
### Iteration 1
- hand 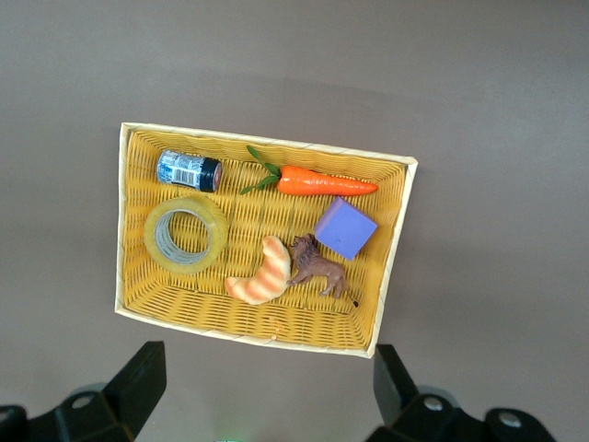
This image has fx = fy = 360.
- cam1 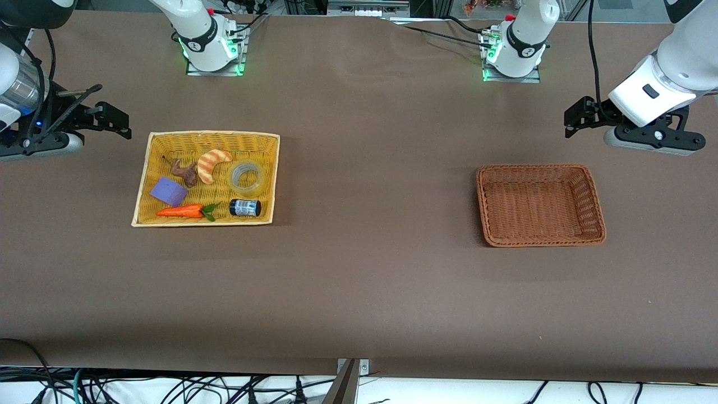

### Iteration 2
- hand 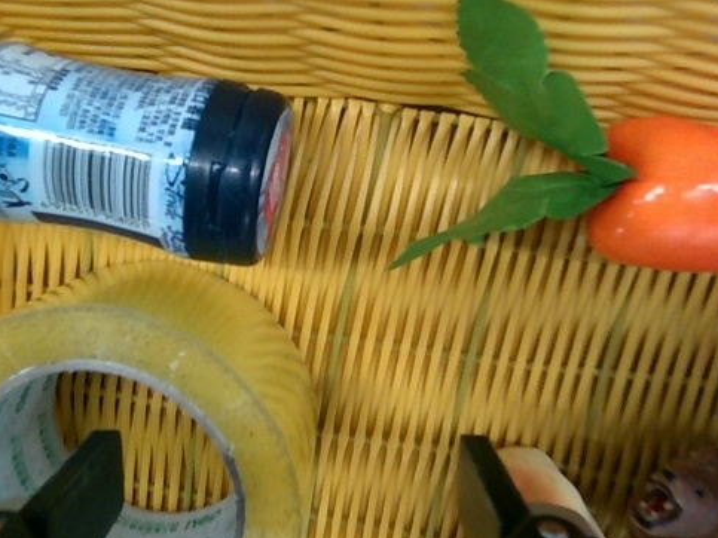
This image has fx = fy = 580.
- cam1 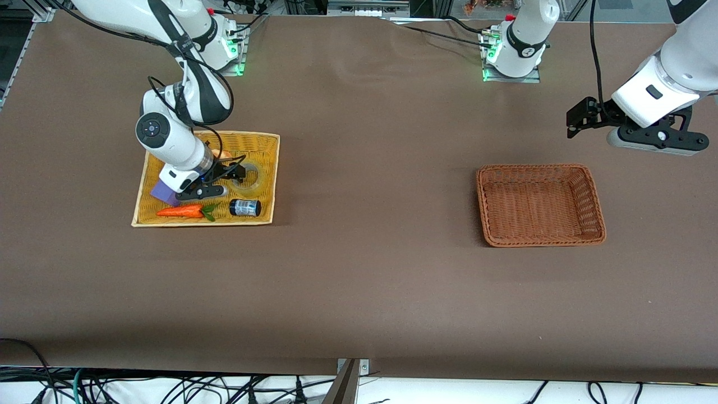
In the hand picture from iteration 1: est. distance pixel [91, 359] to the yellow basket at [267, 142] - 49.0 cm
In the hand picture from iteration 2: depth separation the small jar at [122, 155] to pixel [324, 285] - 6.3 cm
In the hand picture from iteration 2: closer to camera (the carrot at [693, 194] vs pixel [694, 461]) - the carrot at [693, 194]
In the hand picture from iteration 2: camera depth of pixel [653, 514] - 17.6 cm
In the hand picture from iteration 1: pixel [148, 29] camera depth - 49.6 cm
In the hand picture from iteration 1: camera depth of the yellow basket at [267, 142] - 45.7 cm
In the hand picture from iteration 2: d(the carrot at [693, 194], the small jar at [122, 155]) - 13.8 cm
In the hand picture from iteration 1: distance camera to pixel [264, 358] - 59.7 cm
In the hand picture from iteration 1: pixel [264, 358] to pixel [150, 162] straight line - 36.2 cm
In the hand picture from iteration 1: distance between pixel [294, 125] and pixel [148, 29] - 24.5 cm
